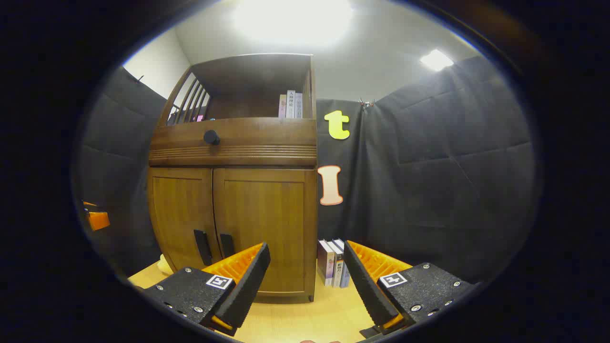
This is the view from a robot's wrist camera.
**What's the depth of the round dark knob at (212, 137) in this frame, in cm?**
32.3cm

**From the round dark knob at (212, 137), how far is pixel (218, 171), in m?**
0.103m

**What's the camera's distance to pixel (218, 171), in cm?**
35.2cm

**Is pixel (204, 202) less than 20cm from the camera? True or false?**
false

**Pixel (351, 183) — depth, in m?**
1.090m

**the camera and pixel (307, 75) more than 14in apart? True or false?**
true

